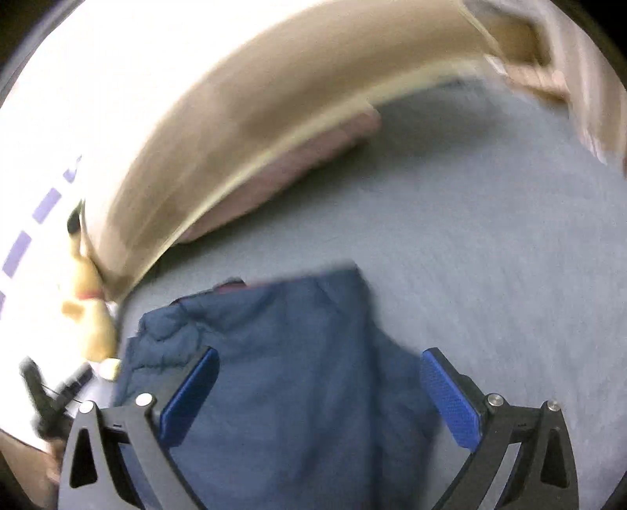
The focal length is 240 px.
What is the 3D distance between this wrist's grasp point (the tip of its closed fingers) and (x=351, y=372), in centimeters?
4.6

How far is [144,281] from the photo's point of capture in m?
0.497

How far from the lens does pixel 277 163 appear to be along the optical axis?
313 mm

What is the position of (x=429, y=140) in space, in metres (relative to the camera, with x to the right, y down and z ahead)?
(0.172, -0.206, 0.296)

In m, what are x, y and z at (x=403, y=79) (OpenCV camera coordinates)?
(0.089, -0.200, 0.174)

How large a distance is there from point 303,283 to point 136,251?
1.214 feet

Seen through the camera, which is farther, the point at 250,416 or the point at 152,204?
the point at 152,204

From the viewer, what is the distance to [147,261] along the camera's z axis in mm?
395

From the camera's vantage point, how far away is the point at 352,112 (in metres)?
0.210

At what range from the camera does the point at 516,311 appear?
141 millimetres

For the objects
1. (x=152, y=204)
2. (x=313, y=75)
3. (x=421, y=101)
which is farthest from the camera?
(x=421, y=101)

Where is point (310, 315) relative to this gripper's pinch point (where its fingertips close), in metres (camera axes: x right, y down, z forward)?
(-0.006, -0.003, 0.072)

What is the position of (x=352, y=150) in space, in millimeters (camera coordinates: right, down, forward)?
(60, -211, 367)

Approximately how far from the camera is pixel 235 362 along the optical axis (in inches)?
8.09

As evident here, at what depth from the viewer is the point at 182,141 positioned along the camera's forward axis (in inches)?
8.74

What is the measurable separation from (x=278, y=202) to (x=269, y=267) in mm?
130

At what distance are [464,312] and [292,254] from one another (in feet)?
0.673

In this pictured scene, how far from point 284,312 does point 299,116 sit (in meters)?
0.201

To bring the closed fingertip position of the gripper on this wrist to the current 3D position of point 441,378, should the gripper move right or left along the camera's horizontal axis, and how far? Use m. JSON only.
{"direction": "right", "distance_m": 0.050}

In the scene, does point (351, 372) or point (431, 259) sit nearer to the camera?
point (351, 372)

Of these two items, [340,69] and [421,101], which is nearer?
[340,69]

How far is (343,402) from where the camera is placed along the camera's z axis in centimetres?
14.5

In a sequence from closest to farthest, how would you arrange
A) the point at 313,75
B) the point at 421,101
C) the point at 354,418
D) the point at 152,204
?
1. the point at 354,418
2. the point at 313,75
3. the point at 152,204
4. the point at 421,101

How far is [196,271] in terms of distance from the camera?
388 millimetres

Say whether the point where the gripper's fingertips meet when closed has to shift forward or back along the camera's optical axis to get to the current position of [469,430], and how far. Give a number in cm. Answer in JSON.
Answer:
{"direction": "back", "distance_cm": 7.4}

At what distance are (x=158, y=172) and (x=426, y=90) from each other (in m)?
0.584

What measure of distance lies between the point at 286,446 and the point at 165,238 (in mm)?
367
